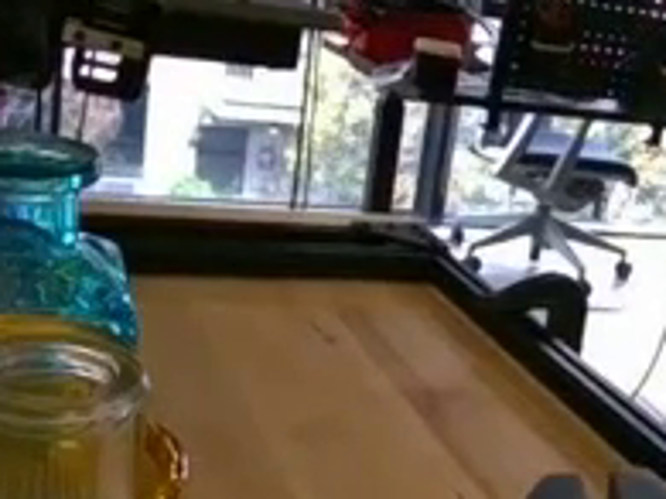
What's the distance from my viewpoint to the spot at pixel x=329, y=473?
Approx. 51.7 cm
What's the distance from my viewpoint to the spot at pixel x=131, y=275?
Approx. 76.4 cm
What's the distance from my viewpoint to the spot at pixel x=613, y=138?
Approx. 385.5 cm
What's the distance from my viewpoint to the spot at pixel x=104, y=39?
Approx. 60.4 cm
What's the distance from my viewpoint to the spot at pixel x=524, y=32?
Approx. 251.9 cm
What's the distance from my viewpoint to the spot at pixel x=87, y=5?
Approx. 58.9 cm
